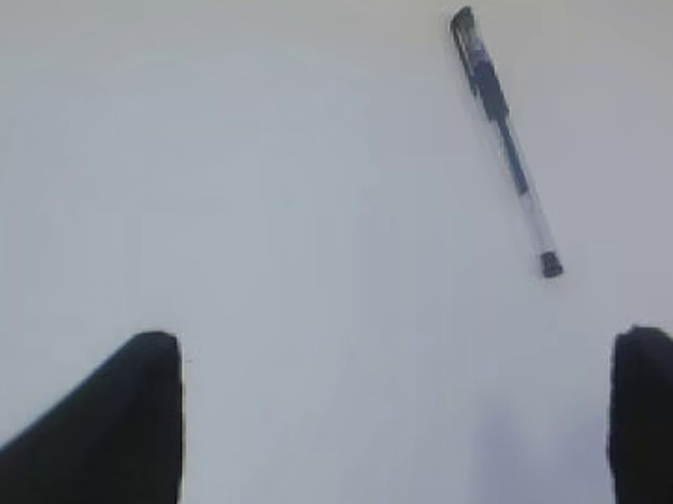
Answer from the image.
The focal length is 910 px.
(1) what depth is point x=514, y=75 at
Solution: The depth is 44.1 cm.
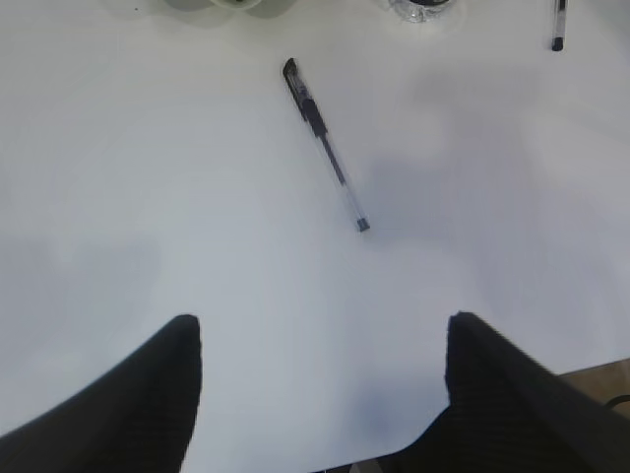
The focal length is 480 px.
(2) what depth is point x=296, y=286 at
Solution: The depth is 35.9 cm.
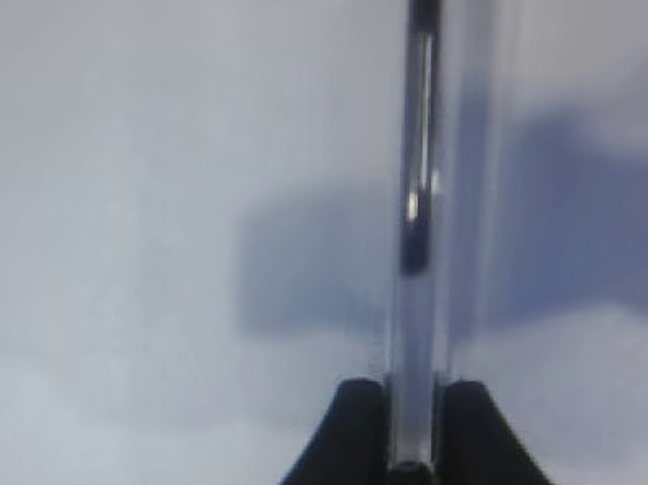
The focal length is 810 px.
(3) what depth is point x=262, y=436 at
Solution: The depth is 13.9 cm.
